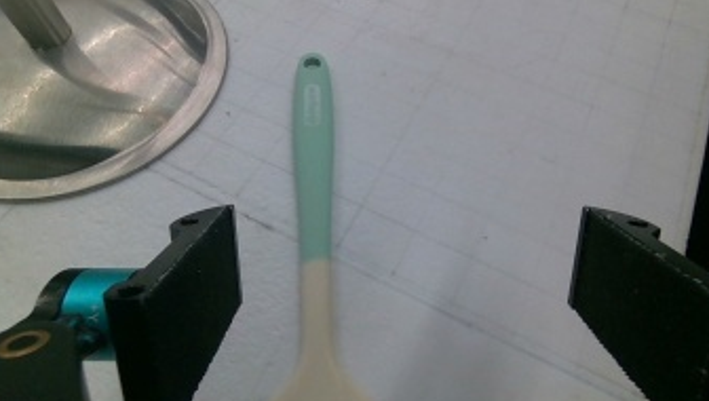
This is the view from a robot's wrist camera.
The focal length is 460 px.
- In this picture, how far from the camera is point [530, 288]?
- 17.0 cm
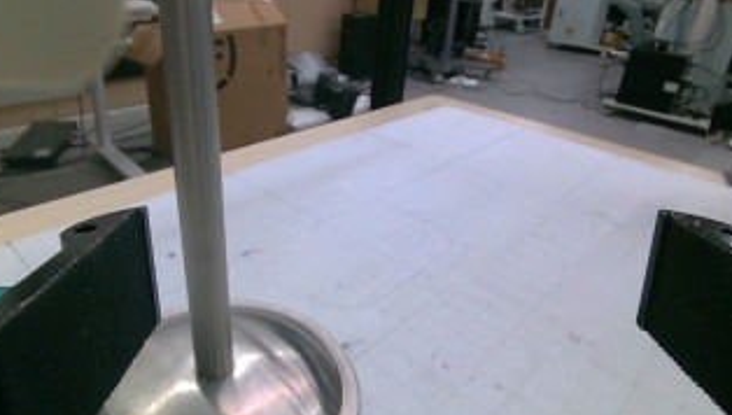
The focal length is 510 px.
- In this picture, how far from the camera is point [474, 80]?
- 375.6 cm
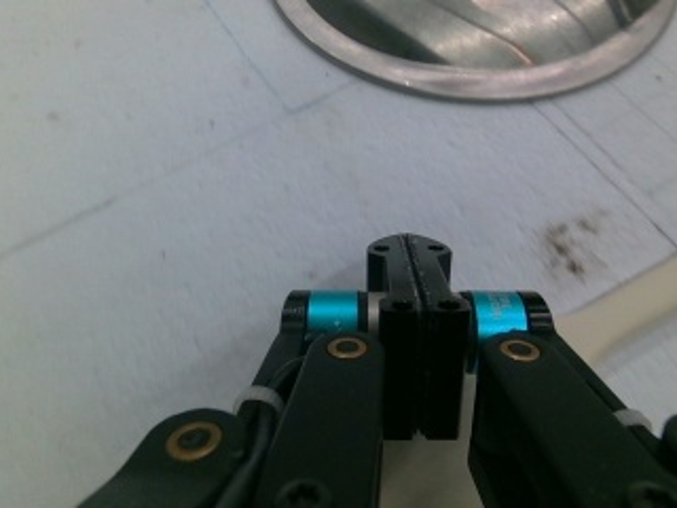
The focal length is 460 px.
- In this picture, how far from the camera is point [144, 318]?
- 11.3 cm
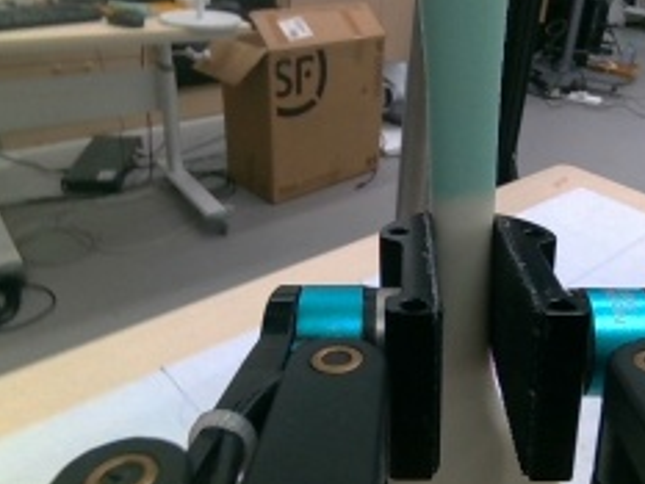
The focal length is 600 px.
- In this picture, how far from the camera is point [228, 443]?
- 6.1 cm
